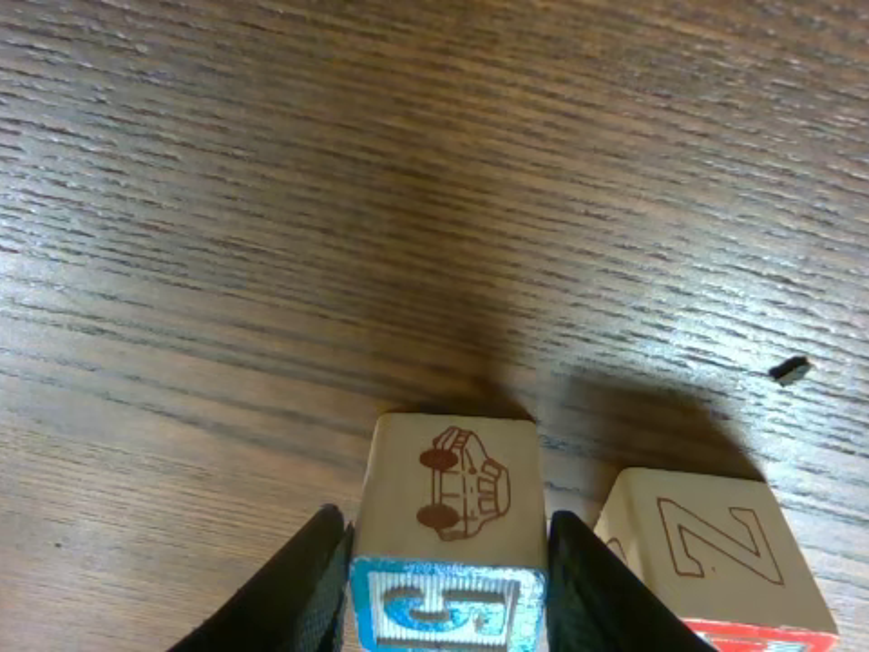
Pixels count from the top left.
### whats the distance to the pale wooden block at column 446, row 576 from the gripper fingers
1.2 centimetres

